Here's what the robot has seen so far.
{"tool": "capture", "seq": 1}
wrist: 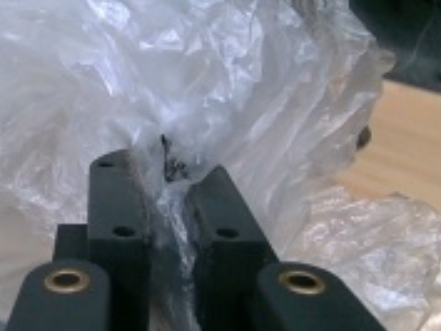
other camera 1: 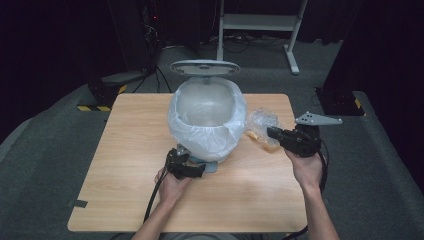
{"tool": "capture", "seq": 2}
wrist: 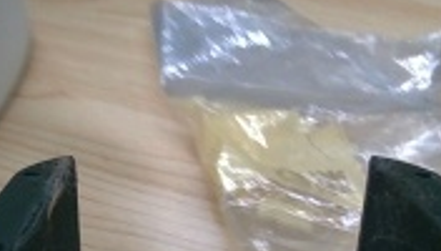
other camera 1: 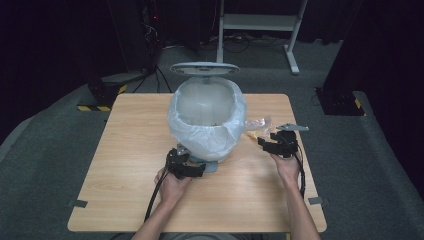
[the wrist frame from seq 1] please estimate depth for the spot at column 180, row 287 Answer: 8.8 centimeters, roughly.
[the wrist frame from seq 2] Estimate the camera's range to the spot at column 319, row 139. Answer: Approximately 19.6 centimeters.
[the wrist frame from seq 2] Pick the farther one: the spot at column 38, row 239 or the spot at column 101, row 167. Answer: The spot at column 101, row 167 is further.
